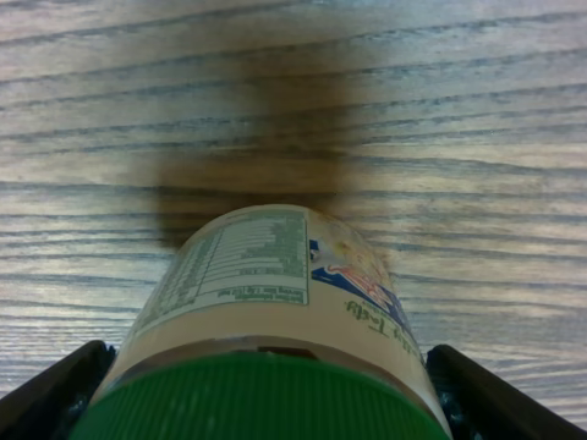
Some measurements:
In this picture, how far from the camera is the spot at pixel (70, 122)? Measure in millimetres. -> 103 mm.
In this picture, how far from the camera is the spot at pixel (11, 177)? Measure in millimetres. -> 109 mm.
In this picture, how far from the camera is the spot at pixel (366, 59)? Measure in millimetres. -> 97 mm.
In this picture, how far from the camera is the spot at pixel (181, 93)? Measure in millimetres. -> 100 mm.
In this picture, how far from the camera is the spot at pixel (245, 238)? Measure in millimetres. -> 93 mm.
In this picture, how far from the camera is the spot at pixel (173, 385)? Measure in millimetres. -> 60 mm.
